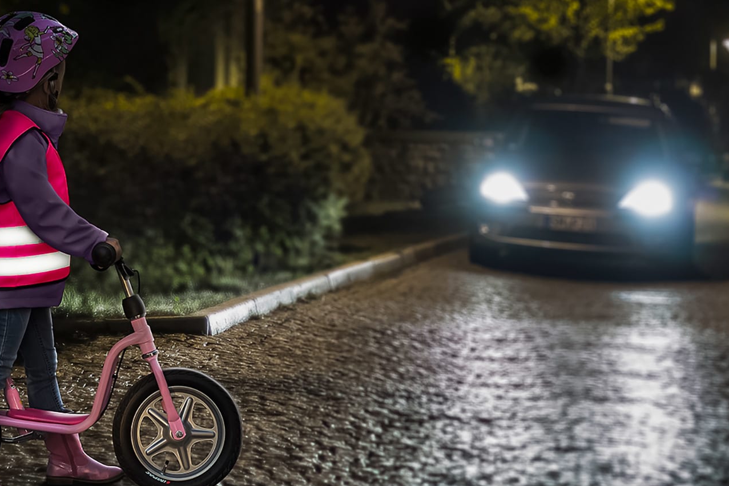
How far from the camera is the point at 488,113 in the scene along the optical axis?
37.9 metres

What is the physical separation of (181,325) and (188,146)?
129 inches

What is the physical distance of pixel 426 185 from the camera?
24.8 metres

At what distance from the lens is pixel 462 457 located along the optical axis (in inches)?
235

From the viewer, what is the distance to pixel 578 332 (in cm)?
958

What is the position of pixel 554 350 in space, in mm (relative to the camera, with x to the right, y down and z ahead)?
(1215, 691, 8755)

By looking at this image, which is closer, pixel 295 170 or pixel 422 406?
pixel 422 406

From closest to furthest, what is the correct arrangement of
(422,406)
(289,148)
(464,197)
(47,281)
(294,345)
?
(47,281) < (422,406) < (294,345) < (289,148) < (464,197)

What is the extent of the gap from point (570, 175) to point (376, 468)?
7.80m

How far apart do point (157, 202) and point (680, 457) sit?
6.01 meters

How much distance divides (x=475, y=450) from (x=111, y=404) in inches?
69.8

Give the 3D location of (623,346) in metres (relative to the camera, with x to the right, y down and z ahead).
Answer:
(1.71, 0.68, 9.03)

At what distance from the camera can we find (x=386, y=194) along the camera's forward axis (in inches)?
960

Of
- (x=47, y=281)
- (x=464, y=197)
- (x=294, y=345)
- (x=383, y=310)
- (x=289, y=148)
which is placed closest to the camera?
(x=47, y=281)

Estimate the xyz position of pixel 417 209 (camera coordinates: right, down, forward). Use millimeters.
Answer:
(830, -519, 21180)

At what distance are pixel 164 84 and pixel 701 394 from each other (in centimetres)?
1742

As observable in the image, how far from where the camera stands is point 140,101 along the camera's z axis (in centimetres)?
1446

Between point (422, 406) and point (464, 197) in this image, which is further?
point (464, 197)

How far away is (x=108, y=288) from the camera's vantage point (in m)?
10.3

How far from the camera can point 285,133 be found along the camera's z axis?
1259 cm

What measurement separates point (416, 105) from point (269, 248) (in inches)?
637

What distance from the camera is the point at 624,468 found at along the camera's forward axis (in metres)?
5.87
